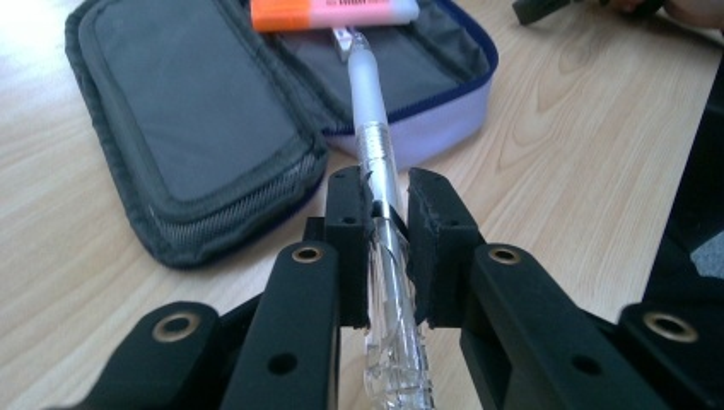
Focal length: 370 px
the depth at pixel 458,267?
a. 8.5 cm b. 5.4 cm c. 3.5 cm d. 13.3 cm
a

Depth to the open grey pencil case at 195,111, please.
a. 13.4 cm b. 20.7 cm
b

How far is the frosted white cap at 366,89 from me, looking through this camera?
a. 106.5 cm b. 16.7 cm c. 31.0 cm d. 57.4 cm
b

